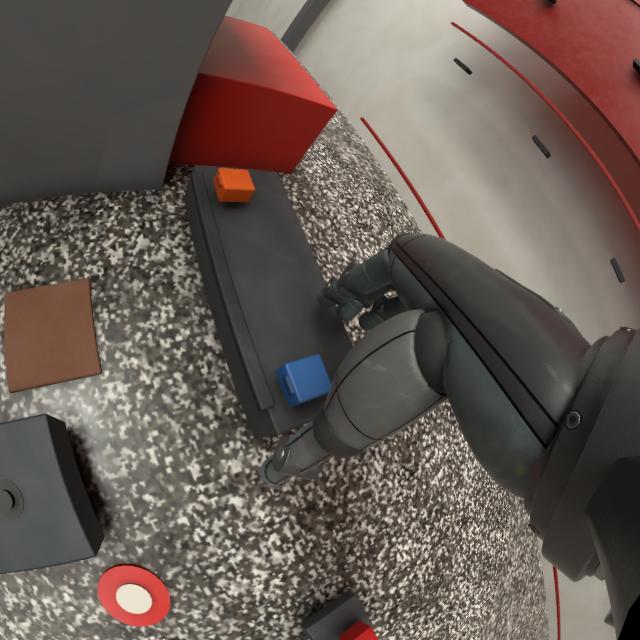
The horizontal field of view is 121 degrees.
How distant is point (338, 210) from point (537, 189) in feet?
4.167

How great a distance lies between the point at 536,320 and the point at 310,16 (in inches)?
124.13

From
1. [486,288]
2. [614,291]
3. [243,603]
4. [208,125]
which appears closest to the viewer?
[486,288]

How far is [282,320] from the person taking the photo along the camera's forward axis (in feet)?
0.790

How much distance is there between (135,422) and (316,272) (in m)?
0.207

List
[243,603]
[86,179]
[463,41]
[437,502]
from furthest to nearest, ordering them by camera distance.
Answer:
[463,41] → [437,502] → [86,179] → [243,603]

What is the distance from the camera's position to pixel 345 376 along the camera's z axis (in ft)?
0.332

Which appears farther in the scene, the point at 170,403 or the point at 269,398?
the point at 170,403

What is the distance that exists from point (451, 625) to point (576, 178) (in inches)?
63.21

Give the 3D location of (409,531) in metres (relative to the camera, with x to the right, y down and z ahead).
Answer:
(0.105, 0.248, 0.285)

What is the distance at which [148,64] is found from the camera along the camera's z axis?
15.2cm

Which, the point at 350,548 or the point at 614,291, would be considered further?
the point at 614,291

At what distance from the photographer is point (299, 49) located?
6.841 feet

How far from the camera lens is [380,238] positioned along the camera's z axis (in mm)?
484

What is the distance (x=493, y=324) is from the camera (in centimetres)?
6.7

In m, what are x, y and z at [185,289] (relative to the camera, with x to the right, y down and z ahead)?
(-0.128, -0.029, 0.268)

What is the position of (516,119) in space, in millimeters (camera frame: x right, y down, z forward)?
(980, -1000, 1055)

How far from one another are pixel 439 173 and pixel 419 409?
1.751 metres

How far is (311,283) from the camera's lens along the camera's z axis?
27.4cm

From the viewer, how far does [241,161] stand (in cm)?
36.2

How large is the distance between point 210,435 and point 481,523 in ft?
1.401

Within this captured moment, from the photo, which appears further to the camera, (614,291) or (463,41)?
(463,41)

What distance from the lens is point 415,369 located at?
0.084 m
